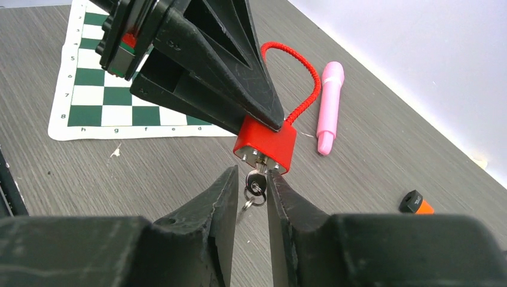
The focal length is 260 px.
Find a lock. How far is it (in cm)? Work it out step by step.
Location: (265, 146)
Edge pixels: (237, 137), (293, 150)
Apparent size = sqrt((293 - 237)**2 + (150 - 137)**2) = 57 px
Real size ~ 3.6 cm
Distance = focal length * real size / apparent size = 260 * 3.6 / 57 = 16.4 cm
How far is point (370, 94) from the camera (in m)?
0.593
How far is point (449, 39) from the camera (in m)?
0.534
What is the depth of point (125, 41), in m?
0.120
